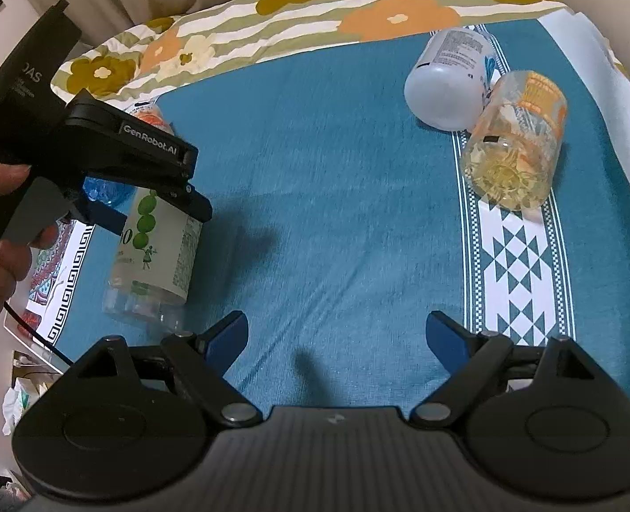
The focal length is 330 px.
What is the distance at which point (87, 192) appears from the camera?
1.032 ft

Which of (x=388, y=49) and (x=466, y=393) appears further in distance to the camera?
(x=388, y=49)

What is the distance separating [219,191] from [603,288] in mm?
307

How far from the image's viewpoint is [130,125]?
14.3 centimetres

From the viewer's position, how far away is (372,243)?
0.214 m

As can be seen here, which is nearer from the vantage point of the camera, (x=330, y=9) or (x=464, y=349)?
(x=464, y=349)

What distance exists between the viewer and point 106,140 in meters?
0.134

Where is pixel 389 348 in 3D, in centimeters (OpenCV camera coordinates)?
(4.3, 5.4, 18.4)

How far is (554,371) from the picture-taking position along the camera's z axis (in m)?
0.062

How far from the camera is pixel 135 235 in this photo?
7.97 inches

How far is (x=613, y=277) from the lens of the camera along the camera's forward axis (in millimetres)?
143

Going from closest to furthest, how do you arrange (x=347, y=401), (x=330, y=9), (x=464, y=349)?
1. (x=464, y=349)
2. (x=347, y=401)
3. (x=330, y=9)

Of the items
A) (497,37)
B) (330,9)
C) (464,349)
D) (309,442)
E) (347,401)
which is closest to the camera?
(309,442)

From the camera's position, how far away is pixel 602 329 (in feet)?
0.447

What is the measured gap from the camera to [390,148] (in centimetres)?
24.1

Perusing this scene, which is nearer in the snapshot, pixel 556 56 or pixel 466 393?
pixel 466 393

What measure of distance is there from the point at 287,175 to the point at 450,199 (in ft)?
0.423

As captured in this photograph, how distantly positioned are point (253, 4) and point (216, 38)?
0.605 feet

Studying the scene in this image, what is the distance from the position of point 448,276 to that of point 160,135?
0.608 ft

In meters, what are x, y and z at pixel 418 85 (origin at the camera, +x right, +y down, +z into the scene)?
(0.072, -0.120, 0.203)

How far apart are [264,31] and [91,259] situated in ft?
2.633

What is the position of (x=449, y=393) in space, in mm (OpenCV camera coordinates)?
(28, 30, 62)

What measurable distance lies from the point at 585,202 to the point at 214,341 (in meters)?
0.237
